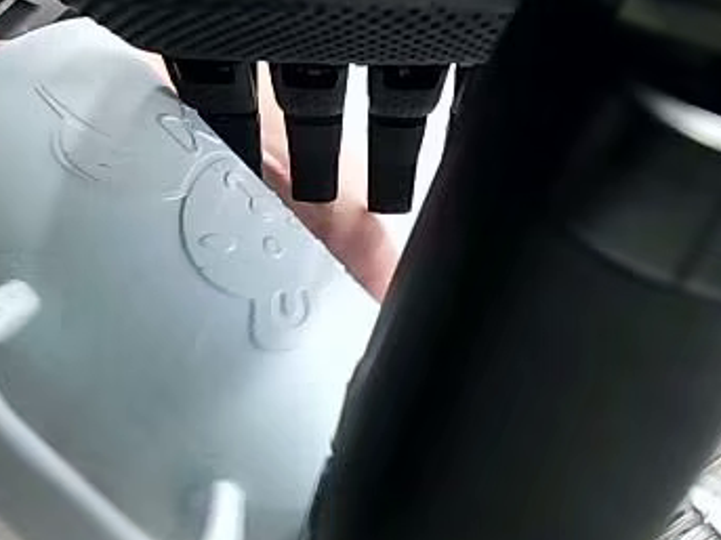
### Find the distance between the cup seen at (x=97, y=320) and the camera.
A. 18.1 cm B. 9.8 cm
B

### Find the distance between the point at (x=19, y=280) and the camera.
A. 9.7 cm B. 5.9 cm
A

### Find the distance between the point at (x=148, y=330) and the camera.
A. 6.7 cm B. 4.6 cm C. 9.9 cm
C

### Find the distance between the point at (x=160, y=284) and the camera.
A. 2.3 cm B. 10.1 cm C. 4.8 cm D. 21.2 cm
B

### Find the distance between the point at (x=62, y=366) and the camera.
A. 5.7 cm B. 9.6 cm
B

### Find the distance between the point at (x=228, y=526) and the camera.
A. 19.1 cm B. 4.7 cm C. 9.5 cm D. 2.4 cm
C

